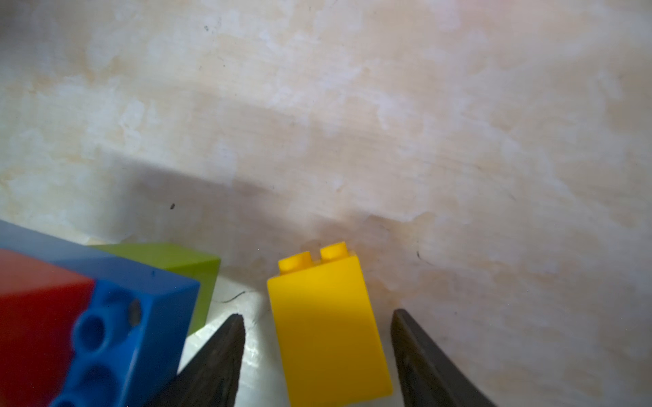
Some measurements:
Tell me whether the red lego brick located at 46,294 is left or right of the end effector. Answer in JSON.
Answer: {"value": "left"}
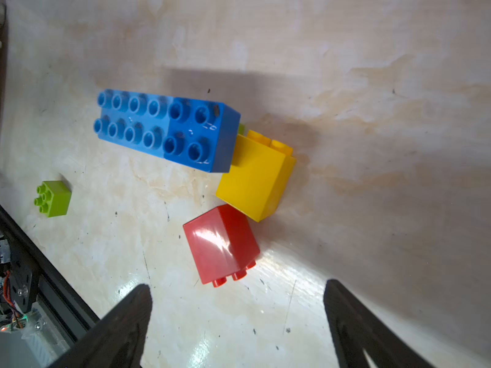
Tell me whether the red lego brick located at 219,235 is left or right of the end effector. Answer in JSON.
Answer: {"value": "left"}
